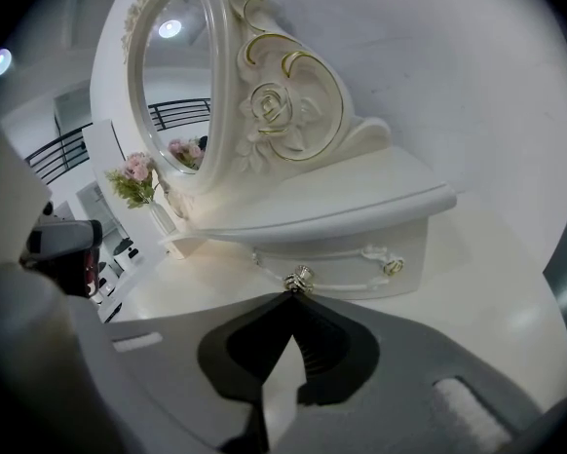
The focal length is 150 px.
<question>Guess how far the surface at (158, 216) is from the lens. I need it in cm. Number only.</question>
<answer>42.5</answer>
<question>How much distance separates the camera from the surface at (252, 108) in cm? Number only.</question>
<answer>16.1</answer>
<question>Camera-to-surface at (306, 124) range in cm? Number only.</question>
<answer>15.1</answer>
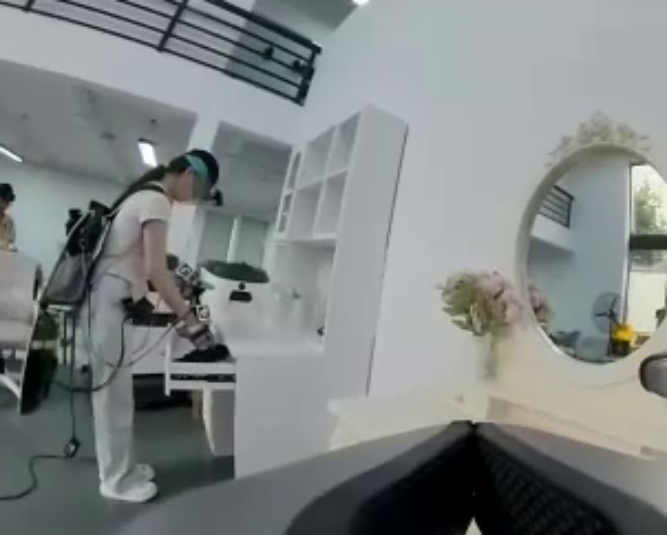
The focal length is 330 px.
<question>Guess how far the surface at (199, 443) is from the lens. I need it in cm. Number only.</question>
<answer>203.5</answer>
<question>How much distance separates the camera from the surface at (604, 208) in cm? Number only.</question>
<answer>65.4</answer>
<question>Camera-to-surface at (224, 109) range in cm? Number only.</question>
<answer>320.0</answer>
